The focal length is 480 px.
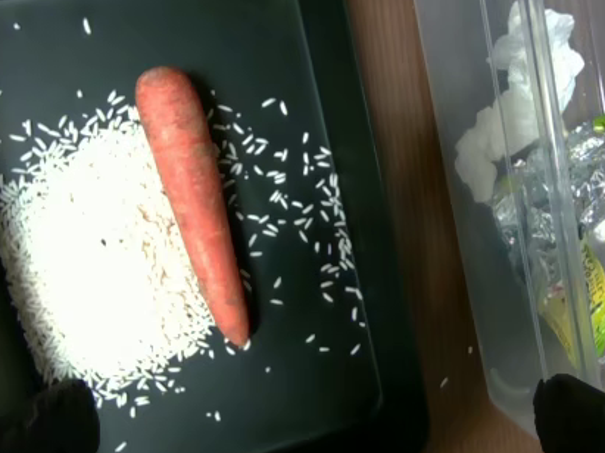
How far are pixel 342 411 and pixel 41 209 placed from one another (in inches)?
7.40

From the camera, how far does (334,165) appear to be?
25.7 centimetres

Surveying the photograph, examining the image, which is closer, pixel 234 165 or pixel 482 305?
pixel 234 165

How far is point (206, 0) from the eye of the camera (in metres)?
0.239

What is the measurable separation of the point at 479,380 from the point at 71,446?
254 millimetres

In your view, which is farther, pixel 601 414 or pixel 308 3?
pixel 308 3

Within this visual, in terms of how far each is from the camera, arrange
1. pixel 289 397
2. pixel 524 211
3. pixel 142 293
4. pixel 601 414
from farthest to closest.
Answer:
pixel 289 397 → pixel 142 293 → pixel 524 211 → pixel 601 414

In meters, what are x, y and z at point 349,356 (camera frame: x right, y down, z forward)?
(0.026, 0.073, 0.266)

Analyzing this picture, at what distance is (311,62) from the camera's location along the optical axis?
251 mm

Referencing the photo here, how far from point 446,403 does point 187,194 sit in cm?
19.5

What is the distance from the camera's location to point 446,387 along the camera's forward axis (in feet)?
0.924

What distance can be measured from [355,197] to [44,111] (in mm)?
155

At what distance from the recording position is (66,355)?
233 mm

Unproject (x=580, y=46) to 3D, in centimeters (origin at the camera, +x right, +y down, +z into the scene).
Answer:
(16.9, -10.9, 28.6)

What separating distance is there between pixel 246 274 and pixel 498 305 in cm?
13.7

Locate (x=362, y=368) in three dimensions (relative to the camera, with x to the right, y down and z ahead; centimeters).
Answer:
(3.4, 8.0, 26.8)

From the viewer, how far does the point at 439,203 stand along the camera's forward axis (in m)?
0.274

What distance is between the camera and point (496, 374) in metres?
0.277

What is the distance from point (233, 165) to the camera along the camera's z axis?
24.6 cm

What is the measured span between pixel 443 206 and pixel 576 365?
0.112 meters

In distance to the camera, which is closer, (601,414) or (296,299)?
(601,414)

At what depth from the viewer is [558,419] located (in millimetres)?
86

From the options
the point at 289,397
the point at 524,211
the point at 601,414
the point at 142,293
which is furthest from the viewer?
the point at 289,397
